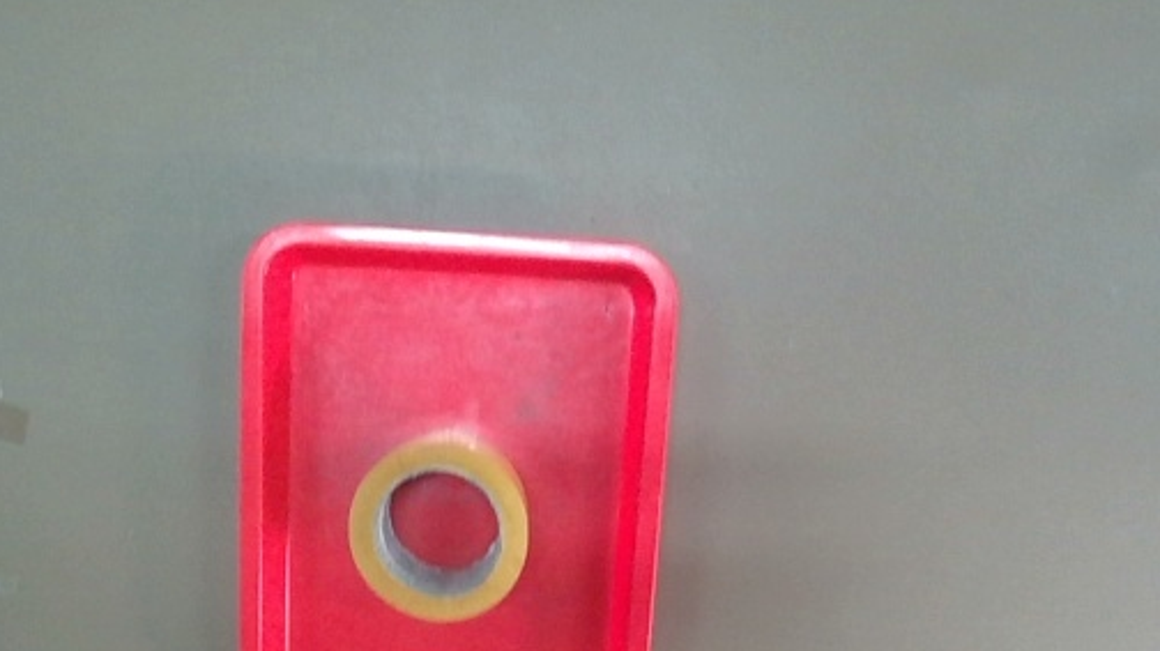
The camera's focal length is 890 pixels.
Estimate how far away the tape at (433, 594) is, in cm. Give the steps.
Physical size ≈ 11.8 cm
Edge pixels: (438, 433), (438, 622)
Size in the image = 622 − 433 = 189 px
Depth = focal length × physical size / size in the image = 890 × 11.8 / 189 = 55.6 cm
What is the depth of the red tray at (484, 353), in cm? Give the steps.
Physical size ≈ 26.1 cm
Edge pixels: (245, 478), (660, 501)
Size in the image = √((660 − 245)² + (501 − 478)²) = 416 px
Depth = focal length × physical size / size in the image = 890 × 26.1 / 416 = 55.8 cm
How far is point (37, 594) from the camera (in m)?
0.598
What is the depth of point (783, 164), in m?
0.557
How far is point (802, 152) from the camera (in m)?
0.556
